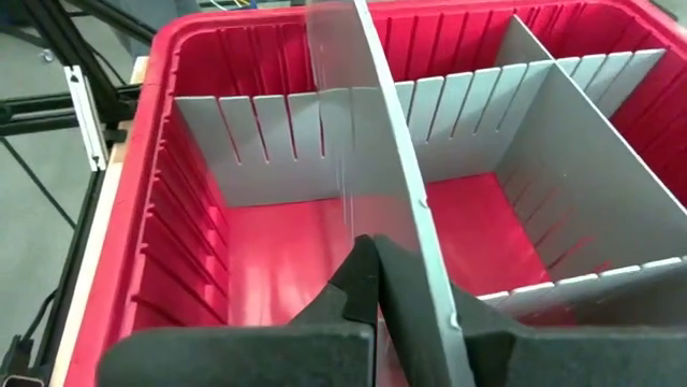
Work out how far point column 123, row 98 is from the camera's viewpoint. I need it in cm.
55 centimetres or so.
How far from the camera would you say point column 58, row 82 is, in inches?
It's roughly 65 inches from the lens.
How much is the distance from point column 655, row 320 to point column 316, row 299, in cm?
Roughly 28 centimetres.
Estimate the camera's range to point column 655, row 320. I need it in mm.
Roughly 232 millimetres.
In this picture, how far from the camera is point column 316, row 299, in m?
0.07 metres from the camera.
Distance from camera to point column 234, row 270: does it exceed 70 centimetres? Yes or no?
No
